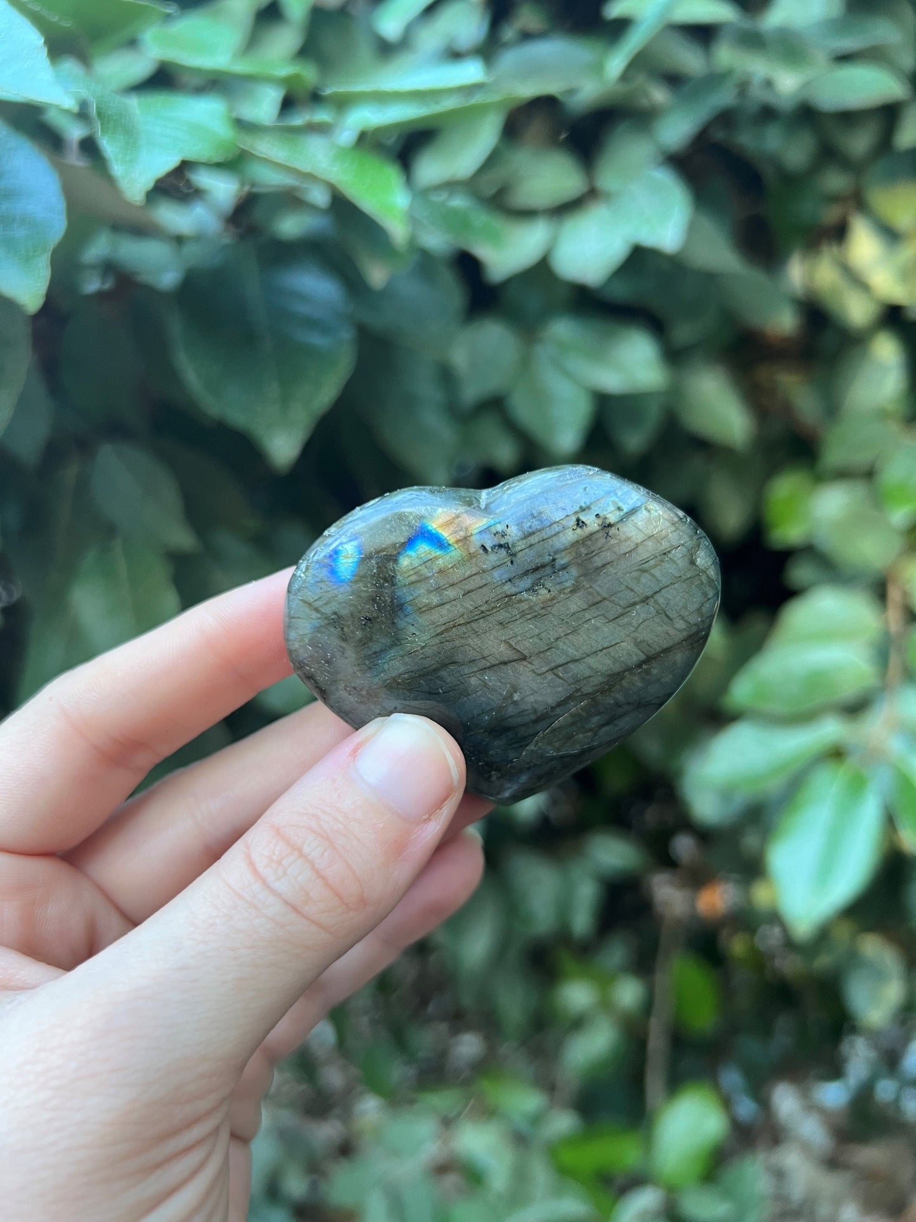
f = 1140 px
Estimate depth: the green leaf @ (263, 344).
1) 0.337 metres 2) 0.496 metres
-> 1
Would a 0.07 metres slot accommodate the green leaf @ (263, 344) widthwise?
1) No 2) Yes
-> 2
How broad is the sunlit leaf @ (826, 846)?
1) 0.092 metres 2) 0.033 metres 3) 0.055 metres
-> 2
